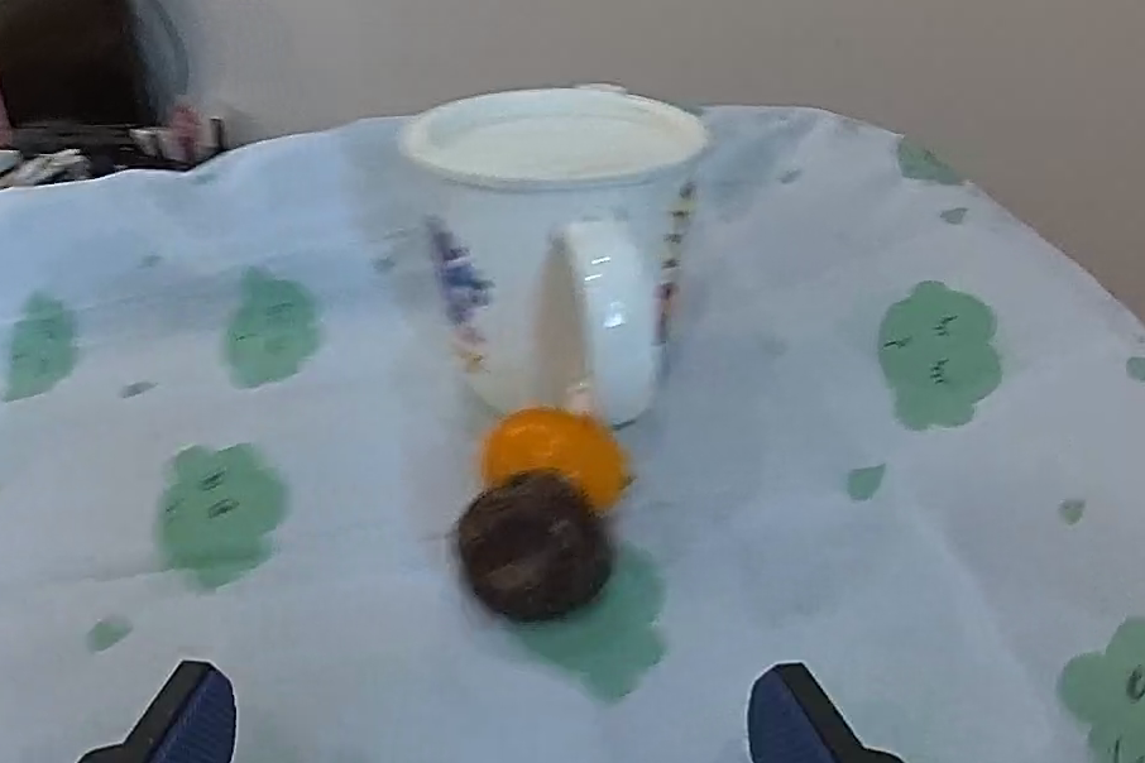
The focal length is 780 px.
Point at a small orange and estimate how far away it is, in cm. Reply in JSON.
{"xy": [539, 440], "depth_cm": 21.5}
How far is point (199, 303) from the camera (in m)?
0.335
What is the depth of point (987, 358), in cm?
22.0
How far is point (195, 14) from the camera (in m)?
1.452
